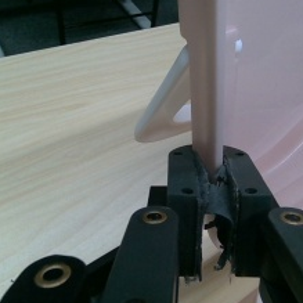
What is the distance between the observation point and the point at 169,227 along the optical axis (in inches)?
2.67

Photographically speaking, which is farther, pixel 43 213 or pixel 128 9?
pixel 128 9

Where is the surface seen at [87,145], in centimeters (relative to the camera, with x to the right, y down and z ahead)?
(-6.4, -0.5, 31.3)

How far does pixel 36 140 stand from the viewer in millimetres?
312

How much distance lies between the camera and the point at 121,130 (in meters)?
0.33

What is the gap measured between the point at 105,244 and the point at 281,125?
0.17 metres

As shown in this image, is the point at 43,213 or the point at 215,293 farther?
the point at 43,213

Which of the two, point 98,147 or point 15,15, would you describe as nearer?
point 98,147

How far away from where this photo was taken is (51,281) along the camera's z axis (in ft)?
0.19

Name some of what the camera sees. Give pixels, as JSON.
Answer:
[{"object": "curved white carry handle", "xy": [161, 118]}]

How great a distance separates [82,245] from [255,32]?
0.679 ft

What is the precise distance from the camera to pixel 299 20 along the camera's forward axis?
129 millimetres

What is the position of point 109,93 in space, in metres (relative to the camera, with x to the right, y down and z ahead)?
(-0.048, -0.069, 0.366)

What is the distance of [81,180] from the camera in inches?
11.32

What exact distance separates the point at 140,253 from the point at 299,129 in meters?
0.14

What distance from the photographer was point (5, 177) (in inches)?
11.11

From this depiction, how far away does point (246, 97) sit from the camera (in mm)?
129
